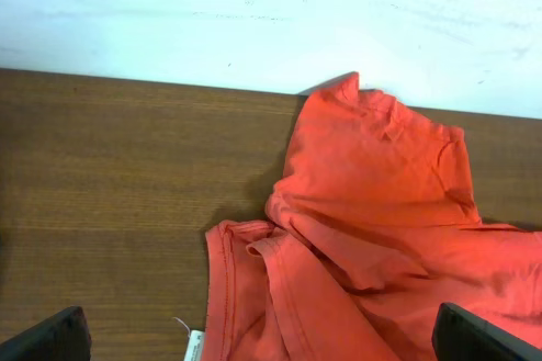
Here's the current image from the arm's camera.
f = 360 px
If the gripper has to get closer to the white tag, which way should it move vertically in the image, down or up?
down
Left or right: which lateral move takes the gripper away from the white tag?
right
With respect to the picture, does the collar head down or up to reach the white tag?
down
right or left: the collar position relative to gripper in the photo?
right
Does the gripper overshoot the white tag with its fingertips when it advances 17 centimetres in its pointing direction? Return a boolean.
true
